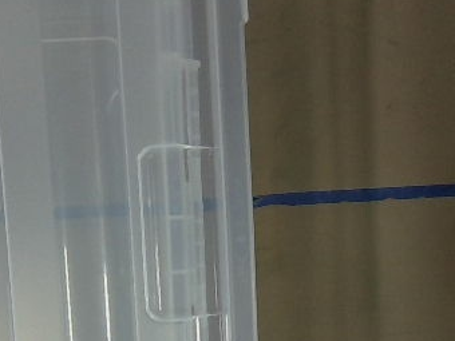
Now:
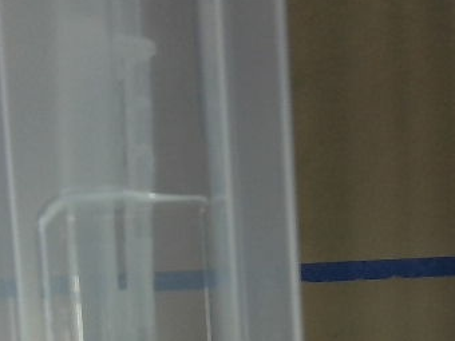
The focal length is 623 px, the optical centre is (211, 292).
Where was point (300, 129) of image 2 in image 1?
[277, 103]
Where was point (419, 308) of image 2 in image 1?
[357, 222]
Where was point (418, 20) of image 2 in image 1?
[355, 29]
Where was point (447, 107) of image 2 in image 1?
[375, 88]
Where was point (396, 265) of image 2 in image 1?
[342, 194]
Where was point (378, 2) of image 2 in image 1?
[328, 17]
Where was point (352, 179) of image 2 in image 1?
[312, 137]
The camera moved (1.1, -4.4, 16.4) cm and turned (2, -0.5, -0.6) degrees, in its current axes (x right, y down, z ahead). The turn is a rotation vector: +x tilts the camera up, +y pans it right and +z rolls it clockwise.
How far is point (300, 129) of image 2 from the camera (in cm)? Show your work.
Same point in image 1: (277, 103)
Lens distortion: small
With the camera's turn undone = (277, 103) rotated by (-2, 0.5, 0.6) degrees = (284, 127)
Shift in x = 284 - 300 = -16 px
Pixels from centre = 284 - 211 = 73 px
Depth = (focal length × move right - pixels from centre × move ahead) / shift = (623 × 1.1 - 73 × 16.4) / (-16) = (685.3 - 1197.2) / (-16) = -511.9 / (-16) = 32.0 cm
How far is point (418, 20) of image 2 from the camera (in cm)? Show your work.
Same point in image 1: (355, 29)
Lens distortion: small
With the camera's turn undone = (355, 29) rotated by (-2, 0.5, 0.6) degrees = (361, 55)
Shift in x = 361 - 418 = -57 px
Pixels from centre = 361 - 211 = 150 px
Depth = (focal length × move right - pixels from centre × move ahead) / shift = (623 × 1.1 - 150 × 16.4) / (-57) = (685.3 - 2460) / (-57) = -1774.7 / (-57) = 31.1 cm
